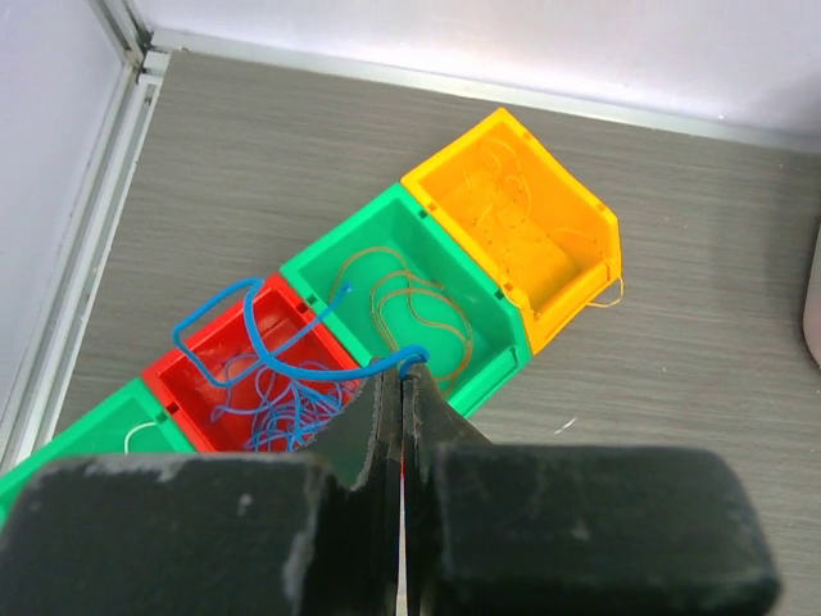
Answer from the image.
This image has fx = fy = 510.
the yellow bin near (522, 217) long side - 182 mm
